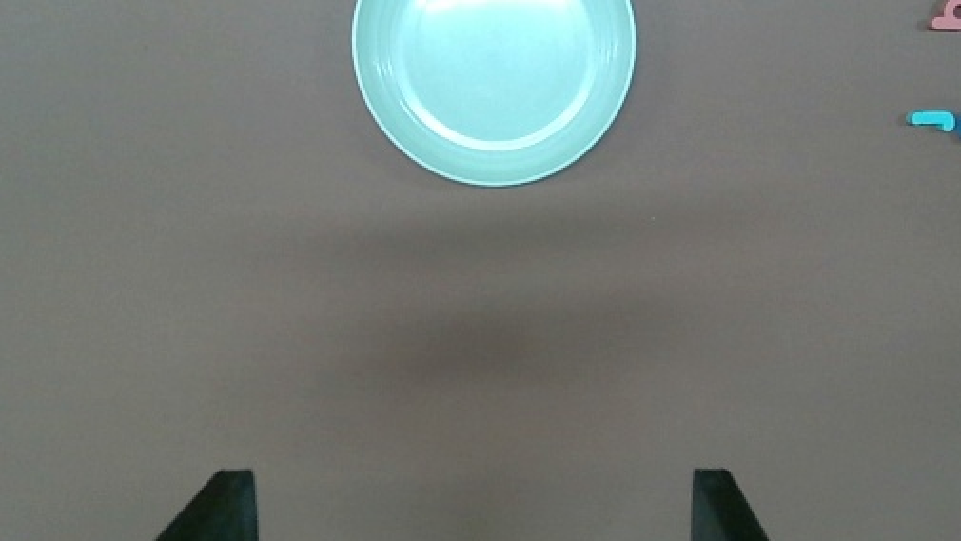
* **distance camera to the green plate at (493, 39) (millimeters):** 530
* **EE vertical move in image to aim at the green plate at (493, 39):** up
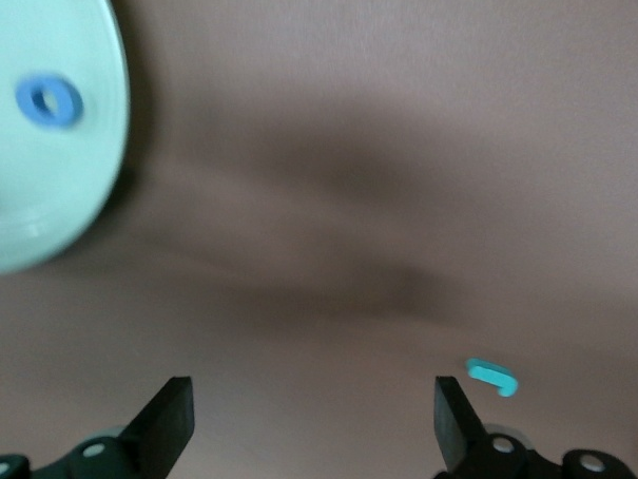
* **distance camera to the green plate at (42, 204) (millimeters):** 202
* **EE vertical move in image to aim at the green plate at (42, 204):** up
